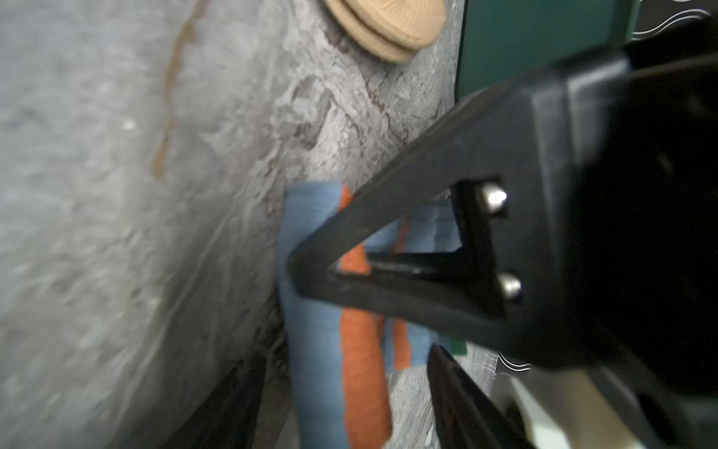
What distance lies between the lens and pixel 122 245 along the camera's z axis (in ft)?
0.209

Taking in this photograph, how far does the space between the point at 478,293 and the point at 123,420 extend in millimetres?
104

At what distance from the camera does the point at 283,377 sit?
0.108m

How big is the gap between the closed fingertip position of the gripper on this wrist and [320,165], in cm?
7.3

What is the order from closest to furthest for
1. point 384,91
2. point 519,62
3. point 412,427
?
point 384,91 < point 519,62 < point 412,427

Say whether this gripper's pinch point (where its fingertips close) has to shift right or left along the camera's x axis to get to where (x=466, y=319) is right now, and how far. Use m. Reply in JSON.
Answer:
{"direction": "right", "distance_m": 0.033}

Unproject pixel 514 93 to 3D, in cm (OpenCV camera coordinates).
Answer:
(3.1, -2.1, 4.6)

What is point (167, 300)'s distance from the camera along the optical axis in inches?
2.86

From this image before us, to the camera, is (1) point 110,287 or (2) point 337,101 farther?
(2) point 337,101

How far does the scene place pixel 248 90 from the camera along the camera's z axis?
8.0 centimetres

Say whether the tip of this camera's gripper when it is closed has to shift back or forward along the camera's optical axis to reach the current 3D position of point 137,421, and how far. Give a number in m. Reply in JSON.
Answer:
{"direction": "back", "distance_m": 0.022}

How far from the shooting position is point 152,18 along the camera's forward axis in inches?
2.41

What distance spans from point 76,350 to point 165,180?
0.143 feet

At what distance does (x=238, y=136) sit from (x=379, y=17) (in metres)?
0.062

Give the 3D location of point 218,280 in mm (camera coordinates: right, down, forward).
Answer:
(-42, 19, 82)

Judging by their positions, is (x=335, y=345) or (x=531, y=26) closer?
(x=335, y=345)

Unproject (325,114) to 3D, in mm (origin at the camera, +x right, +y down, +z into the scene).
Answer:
(-9, -40, 103)

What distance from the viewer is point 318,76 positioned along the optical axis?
0.097m

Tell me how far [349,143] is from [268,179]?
4.3cm

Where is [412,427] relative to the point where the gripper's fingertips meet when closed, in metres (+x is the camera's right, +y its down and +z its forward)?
(0.059, 0.122, 0.128)

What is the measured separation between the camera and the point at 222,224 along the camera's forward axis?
3.16 inches

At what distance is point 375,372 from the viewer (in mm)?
93

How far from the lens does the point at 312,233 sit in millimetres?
84

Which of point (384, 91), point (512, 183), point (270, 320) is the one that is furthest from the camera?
point (384, 91)

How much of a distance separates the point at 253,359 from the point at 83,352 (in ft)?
0.138

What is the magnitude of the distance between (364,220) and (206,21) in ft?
0.220

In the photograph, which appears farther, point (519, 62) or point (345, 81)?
point (519, 62)
